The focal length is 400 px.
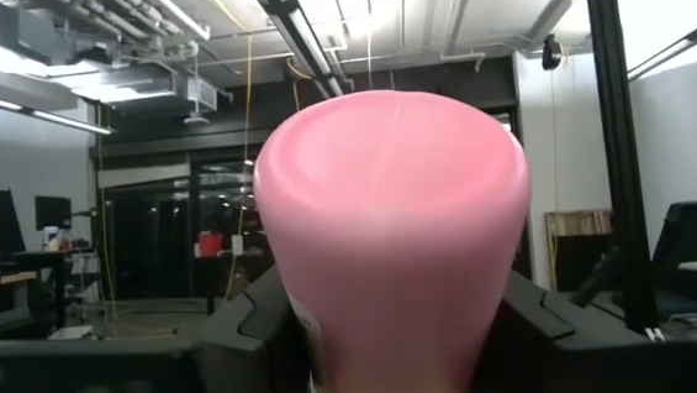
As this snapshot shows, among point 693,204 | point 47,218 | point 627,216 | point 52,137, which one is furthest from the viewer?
point 52,137

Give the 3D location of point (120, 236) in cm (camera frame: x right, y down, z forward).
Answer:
(-247.7, 43.4, 431.5)

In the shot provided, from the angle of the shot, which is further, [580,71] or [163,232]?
[163,232]

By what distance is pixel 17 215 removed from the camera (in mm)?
3542

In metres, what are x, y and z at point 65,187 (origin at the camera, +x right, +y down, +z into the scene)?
(-2.856, -0.095, 3.997)

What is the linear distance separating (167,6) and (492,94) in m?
3.038

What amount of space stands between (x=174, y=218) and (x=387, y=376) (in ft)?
15.163

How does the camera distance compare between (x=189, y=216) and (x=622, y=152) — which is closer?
(x=622, y=152)

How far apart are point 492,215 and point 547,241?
4.135 m

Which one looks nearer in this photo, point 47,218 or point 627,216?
point 627,216

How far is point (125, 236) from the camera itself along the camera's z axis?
431.6cm

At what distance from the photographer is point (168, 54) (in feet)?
11.155

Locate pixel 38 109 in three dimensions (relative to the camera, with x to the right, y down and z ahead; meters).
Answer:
(-2.785, -0.783, 3.539)

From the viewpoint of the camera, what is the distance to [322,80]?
293.8 cm

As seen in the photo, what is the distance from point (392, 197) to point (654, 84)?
396.7cm

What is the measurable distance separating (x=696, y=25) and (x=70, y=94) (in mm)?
5145

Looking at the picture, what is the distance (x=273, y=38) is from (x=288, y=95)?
770mm

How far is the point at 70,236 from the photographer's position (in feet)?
11.911

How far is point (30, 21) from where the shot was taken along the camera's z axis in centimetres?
282.2

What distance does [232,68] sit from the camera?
4.008m

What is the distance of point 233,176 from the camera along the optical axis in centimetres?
424.4

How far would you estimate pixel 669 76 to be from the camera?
3.054 m

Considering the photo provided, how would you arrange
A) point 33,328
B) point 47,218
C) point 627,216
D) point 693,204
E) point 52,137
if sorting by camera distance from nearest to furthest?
point 627,216 < point 693,204 < point 33,328 < point 47,218 < point 52,137
